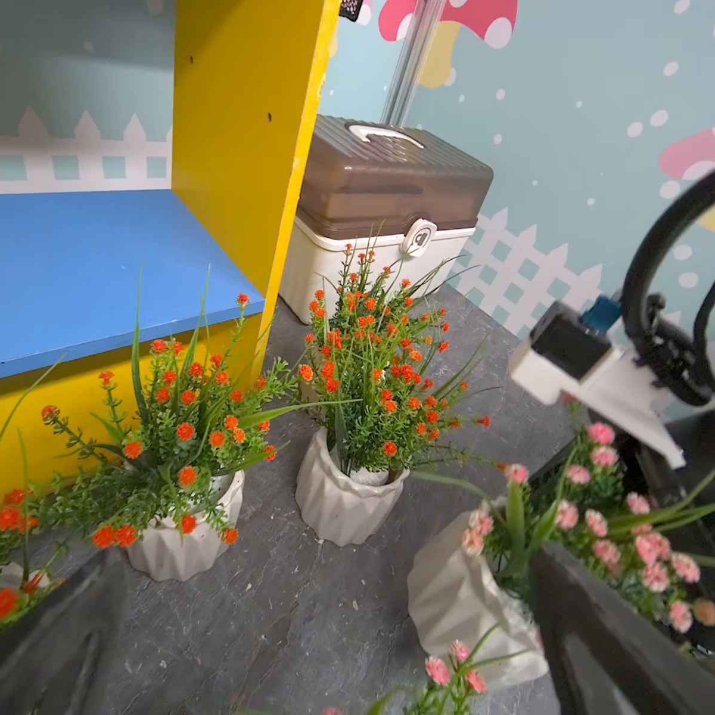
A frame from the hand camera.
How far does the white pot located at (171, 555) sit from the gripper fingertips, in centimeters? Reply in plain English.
The gap is 22.3 cm.

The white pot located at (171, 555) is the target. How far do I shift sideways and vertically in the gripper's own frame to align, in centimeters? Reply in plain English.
It's 10.5 cm to the left and 15.4 cm down in the gripper's frame.

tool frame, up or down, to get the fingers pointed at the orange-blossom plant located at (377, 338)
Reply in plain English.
Shift down.

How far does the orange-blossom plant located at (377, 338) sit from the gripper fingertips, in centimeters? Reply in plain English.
The gap is 23.0 cm.

